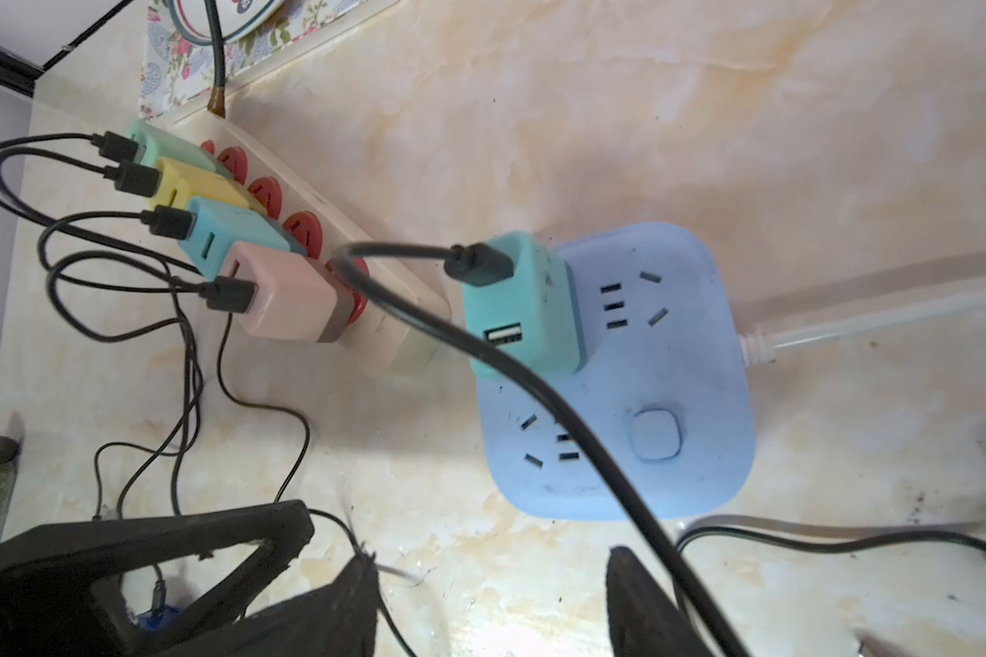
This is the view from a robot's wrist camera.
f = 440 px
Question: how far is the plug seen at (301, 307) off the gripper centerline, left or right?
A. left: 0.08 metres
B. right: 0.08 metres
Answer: A. left: 0.08 metres

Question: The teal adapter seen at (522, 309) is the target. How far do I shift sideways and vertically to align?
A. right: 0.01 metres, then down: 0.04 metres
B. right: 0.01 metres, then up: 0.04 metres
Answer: B. right: 0.01 metres, then up: 0.04 metres

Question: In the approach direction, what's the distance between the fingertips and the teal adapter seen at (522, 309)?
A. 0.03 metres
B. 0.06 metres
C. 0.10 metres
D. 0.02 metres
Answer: B. 0.06 metres

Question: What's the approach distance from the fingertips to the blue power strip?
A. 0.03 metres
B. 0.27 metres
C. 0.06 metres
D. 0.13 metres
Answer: C. 0.06 metres

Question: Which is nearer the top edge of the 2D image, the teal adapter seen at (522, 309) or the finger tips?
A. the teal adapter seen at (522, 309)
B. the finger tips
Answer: A. the teal adapter seen at (522, 309)

